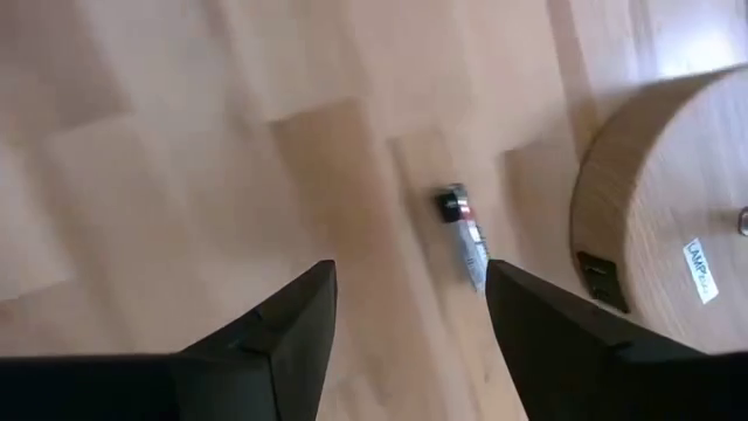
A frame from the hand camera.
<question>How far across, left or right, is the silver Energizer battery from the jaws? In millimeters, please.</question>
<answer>27 mm to the right.</answer>
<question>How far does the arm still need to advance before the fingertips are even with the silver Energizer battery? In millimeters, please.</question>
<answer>71 mm.</answer>
